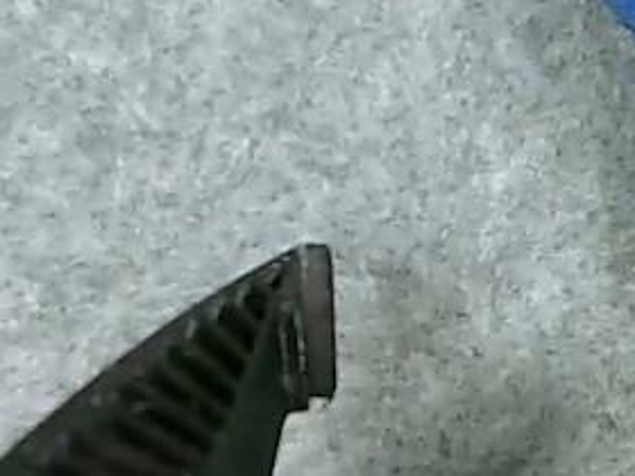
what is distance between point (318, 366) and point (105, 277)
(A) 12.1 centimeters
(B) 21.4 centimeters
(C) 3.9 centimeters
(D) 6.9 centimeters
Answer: (C) 3.9 centimeters
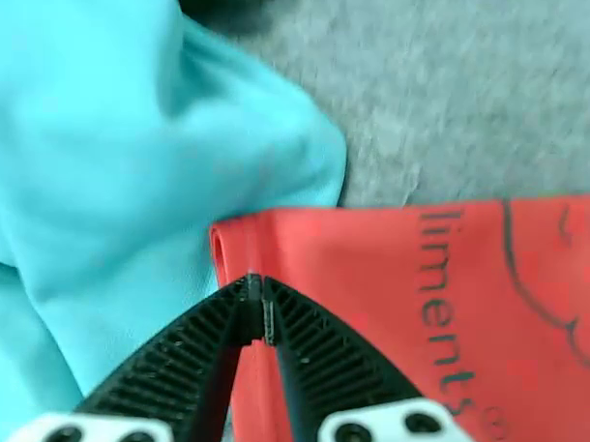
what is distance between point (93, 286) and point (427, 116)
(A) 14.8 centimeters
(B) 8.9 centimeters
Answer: (A) 14.8 centimeters
